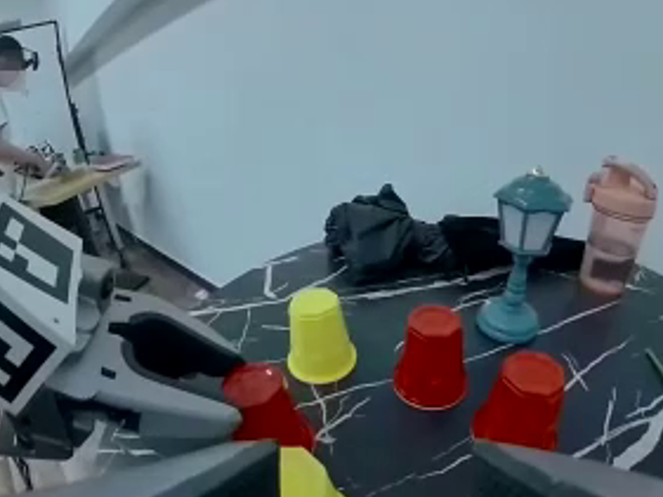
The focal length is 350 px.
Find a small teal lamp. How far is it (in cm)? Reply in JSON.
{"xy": [529, 203], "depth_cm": 31.6}
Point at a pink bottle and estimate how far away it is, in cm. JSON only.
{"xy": [624, 196], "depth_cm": 40.4}
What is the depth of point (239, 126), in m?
1.124
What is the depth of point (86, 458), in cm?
28.0
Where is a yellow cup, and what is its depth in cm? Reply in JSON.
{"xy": [319, 338], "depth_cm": 33.5}
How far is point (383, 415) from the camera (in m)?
0.314
